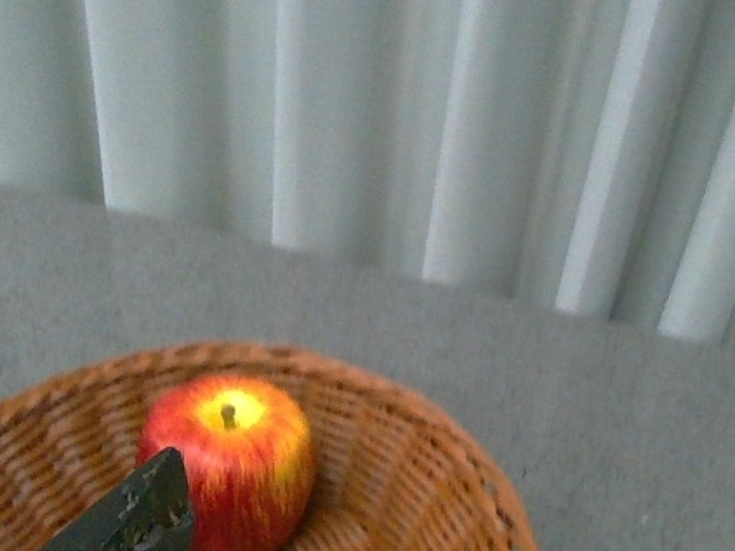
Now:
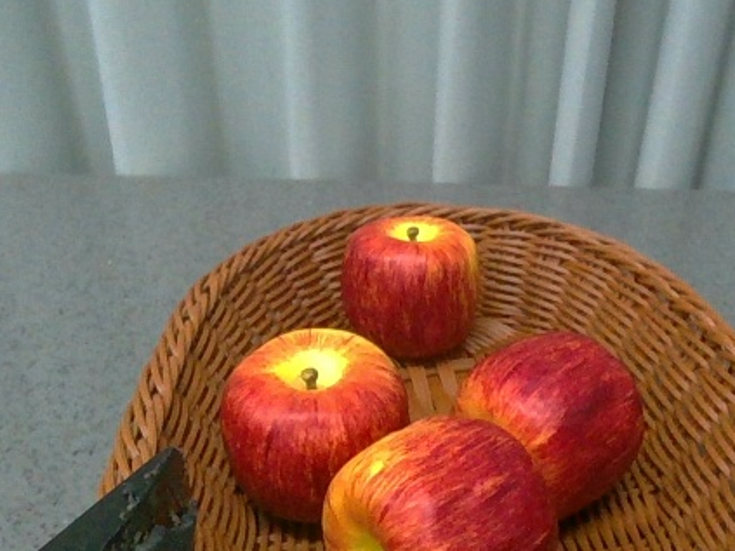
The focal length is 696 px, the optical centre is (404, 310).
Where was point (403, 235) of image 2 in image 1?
[215, 414]
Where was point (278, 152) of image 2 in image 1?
[266, 210]
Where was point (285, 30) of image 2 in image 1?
[278, 87]
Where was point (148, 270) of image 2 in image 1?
[45, 337]
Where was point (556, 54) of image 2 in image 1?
[584, 162]
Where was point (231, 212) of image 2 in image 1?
[181, 276]
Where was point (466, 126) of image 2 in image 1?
[466, 223]
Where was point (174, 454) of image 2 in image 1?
on the gripper
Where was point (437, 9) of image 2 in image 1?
[449, 89]
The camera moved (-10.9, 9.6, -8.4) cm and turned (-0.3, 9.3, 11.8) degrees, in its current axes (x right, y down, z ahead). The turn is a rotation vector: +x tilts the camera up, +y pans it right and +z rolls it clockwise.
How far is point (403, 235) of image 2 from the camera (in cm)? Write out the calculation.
Match in image 1: (215, 414)
Lens distortion: small
Without the rotation = (215, 414) rotated by (0.3, -9.3, -11.8) degrees = (115, 467)
Disparity in x = 115 - 403 = -288 px
Pixels from centre = 115 - 404 = -289 px
Depth = (focal length * move right - pixels from centre * move ahead) / disparity = (696 * (-10.9) - (-289) * (-8.4)) / (-288) = (-7586.4 - 2427.6) / (-288) = -10014 / (-288) = 34.8 cm
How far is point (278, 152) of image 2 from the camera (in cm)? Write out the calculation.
Match in image 1: (266, 210)
Lens distortion: small
Without the rotation = (266, 210) rotated by (0.3, -9.3, -11.8) degrees = (125, 245)
Disparity in x = 125 - 278 = -153 px
Pixels from centre = 125 - 404 = -279 px
Depth = (focal length * move right - pixels from centre * move ahead) / disparity = (696 * (-10.9) - (-279) * (-8.4)) / (-153) = (-7586.4 - 2343.6) / (-153) = -9930 / (-153) = 64.9 cm
